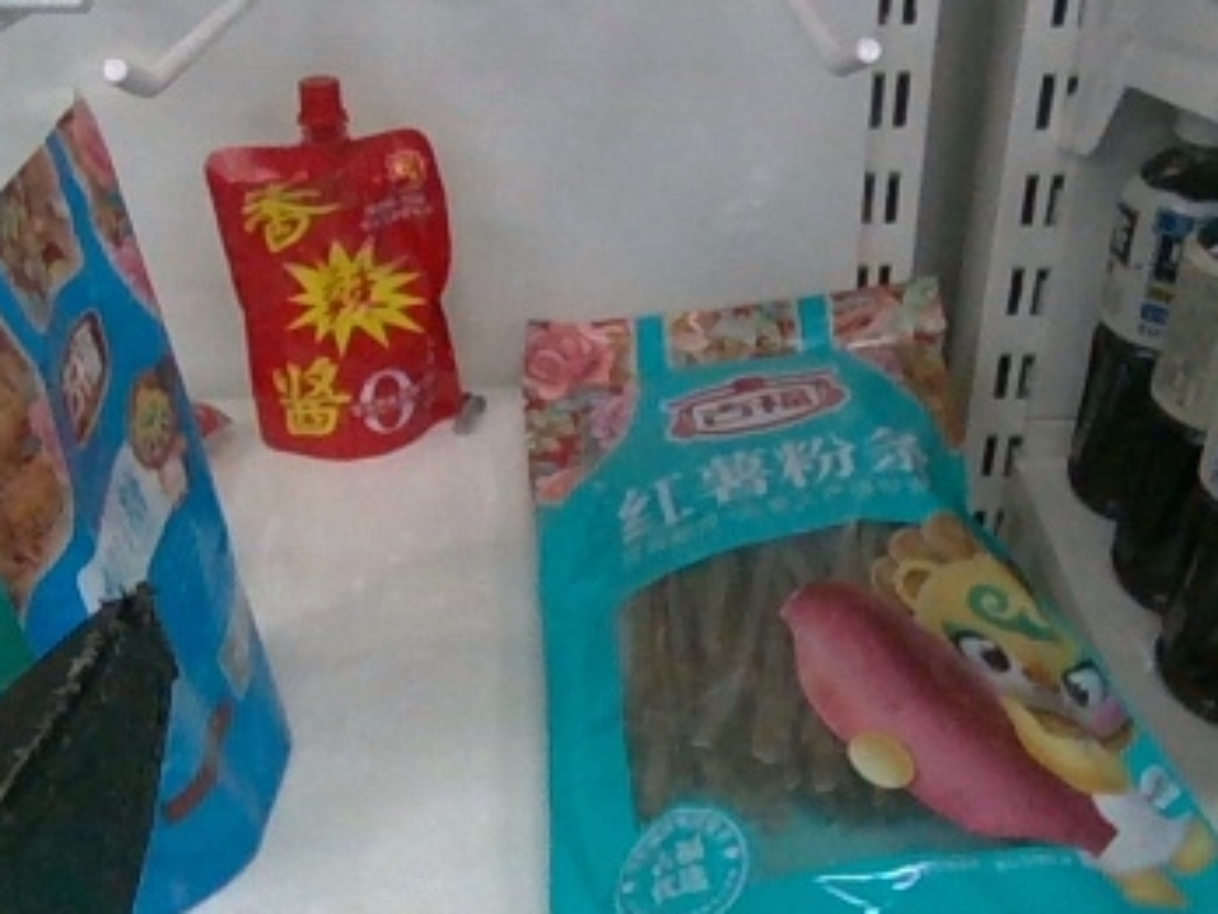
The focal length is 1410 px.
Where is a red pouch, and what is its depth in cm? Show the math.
Pixel: (327, 218)
Edges: (237, 289), (449, 242)
Size in pixels = sqrt((449 - 237)^2 + (289 - 242)^2) = 217 px
Real size: about 9.4 cm
Distance = focal length * real size / size in pixels = 1410 * 9.4 / 217 = 61.1 cm
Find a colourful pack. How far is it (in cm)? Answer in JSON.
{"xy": [33, 341], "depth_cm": 36.2}
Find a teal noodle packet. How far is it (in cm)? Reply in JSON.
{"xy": [866, 814], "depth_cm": 41.1}
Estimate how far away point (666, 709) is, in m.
0.468
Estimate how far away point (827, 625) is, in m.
0.472
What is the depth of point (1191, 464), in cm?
58.7
